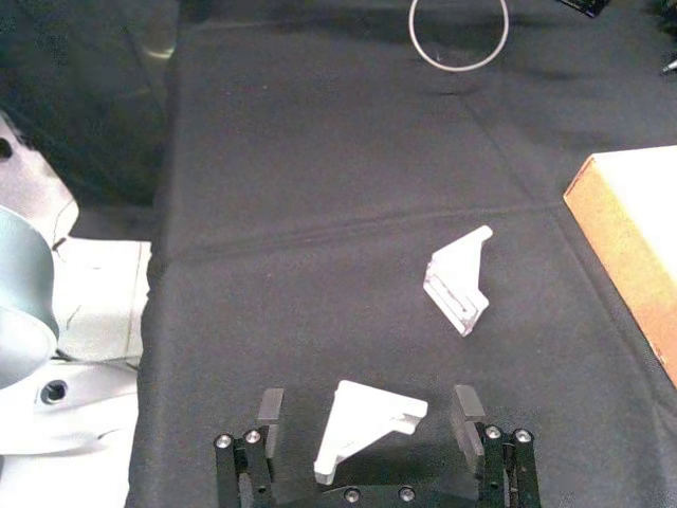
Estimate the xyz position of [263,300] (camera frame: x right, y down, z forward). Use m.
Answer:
(-0.043, 0.026, 0.244)

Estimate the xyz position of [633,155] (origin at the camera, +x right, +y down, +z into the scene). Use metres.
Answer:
(0.191, -0.065, 0.267)

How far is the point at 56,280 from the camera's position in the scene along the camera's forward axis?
3.615 ft

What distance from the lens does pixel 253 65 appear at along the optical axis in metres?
0.367

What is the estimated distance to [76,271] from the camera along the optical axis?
3.653 ft

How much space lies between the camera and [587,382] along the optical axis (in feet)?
0.731

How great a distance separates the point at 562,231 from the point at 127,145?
1.027 m

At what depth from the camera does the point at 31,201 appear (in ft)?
4.041

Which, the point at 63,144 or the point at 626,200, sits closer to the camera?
the point at 626,200

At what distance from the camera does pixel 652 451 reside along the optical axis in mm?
205

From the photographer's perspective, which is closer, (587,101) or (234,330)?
(234,330)

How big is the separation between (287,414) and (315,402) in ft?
0.050

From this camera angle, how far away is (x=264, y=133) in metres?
0.320

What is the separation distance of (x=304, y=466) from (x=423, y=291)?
4.58 inches

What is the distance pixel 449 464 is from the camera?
0.652 feet

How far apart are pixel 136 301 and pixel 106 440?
58.0 centimetres

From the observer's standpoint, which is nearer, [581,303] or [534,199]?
[581,303]

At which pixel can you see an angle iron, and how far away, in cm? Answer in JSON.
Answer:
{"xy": [370, 422], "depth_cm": 17.3}
